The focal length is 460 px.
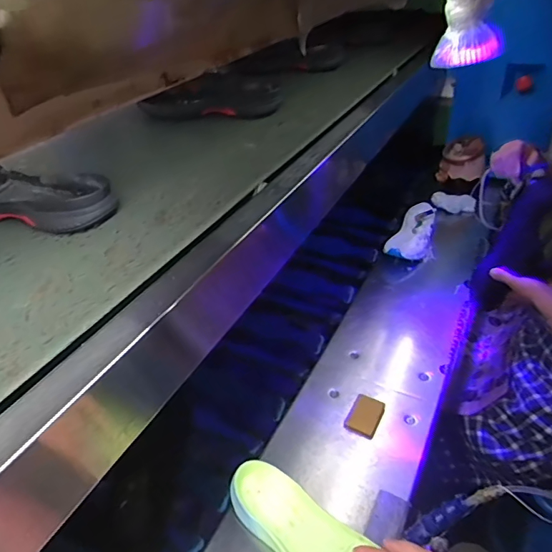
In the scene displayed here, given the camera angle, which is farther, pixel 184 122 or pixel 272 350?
pixel 272 350

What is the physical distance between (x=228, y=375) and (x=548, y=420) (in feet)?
2.048

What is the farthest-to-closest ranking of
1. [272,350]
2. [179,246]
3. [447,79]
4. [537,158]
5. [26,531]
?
[447,79] > [272,350] > [537,158] > [26,531] > [179,246]

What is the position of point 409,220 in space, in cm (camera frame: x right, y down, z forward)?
(38.0, -15.8, 131.6)

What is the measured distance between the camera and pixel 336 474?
0.744 meters

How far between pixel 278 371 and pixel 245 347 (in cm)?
10.8

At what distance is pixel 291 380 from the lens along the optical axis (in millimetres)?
983

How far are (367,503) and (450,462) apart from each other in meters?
0.533

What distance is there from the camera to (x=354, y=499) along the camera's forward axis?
2.314 feet

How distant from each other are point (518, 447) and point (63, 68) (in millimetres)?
1012

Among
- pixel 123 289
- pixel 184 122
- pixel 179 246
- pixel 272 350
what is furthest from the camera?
pixel 272 350

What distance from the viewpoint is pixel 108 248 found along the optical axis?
0.541 metres

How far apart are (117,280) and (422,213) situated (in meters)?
1.035

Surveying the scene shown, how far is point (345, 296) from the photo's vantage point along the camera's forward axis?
3.903 feet

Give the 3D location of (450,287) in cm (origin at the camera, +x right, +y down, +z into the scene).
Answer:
(42.6, 2.9, 113.0)

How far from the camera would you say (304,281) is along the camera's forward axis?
1.291 m

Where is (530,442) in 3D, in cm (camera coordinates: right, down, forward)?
(48.7, 31.9, 88.1)

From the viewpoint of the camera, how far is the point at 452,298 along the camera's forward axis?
1.094 m

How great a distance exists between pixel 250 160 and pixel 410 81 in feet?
1.848

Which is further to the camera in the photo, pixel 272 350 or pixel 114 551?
pixel 272 350

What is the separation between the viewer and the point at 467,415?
0.972 meters

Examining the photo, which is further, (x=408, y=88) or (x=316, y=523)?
(x=408, y=88)

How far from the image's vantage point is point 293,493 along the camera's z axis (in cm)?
67.9
